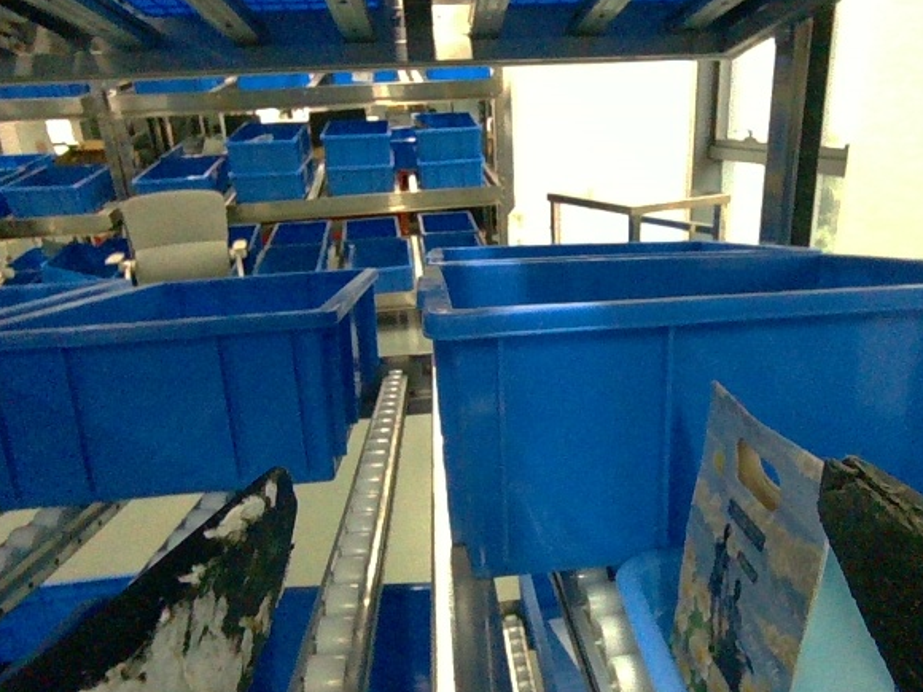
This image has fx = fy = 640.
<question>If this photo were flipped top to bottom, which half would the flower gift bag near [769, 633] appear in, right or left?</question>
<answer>right</answer>
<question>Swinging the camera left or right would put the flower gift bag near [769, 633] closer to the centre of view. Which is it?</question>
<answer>right</answer>
